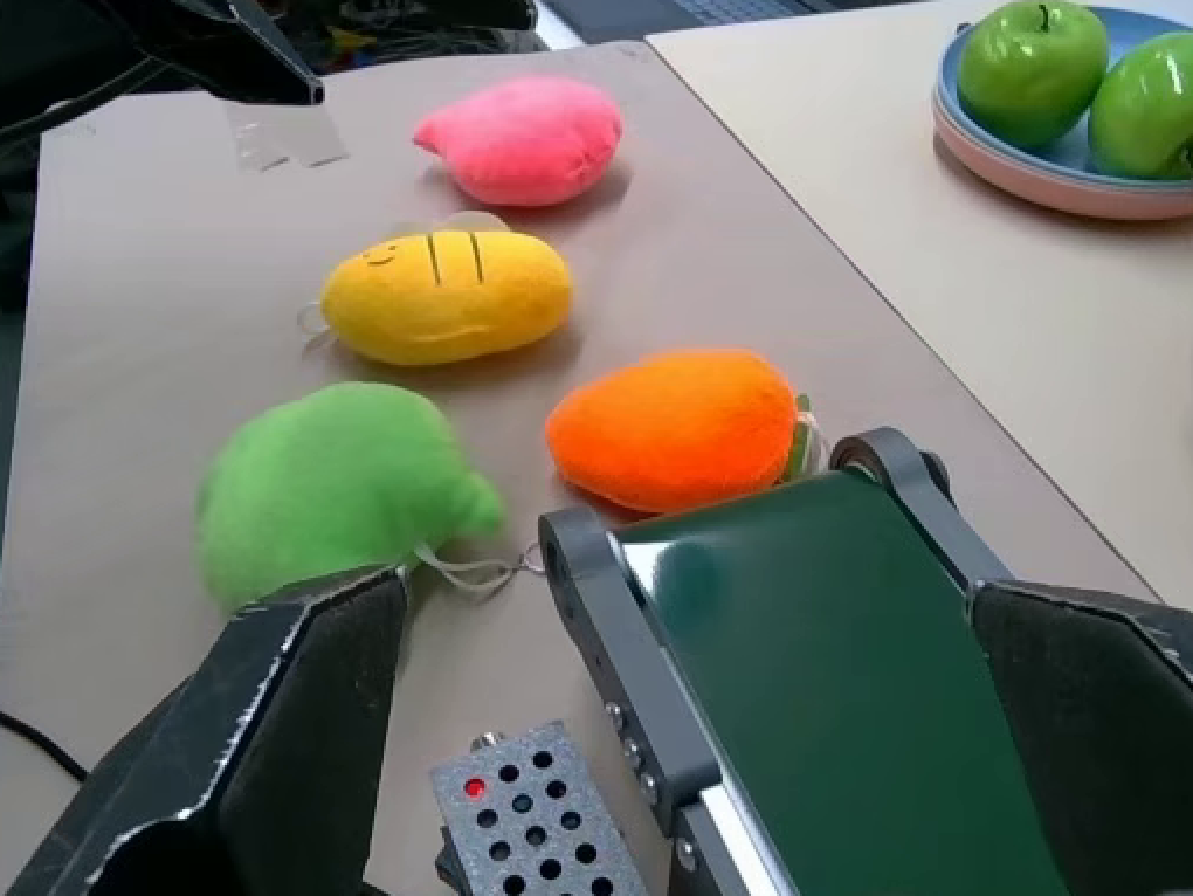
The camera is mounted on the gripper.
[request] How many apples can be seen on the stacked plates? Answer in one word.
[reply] Two
[request] Does the pink toy @ <518, 134> fit in 9 inches of space side to side? Reply YES or NO.
[reply] YES
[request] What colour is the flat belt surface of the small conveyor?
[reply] The belt surface is dark green.
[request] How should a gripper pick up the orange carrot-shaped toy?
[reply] Close gently around the middle of its soft body and lift it clear of the conveyor's end.
[request] How far off is the pink toy @ <518, 134> from whoever took this picture? Measure in inches.
[reply] 17.9
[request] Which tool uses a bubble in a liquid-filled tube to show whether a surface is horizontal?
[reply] A spirit level
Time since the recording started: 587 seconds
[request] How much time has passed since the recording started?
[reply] 587 seconds have passed since the recording started.
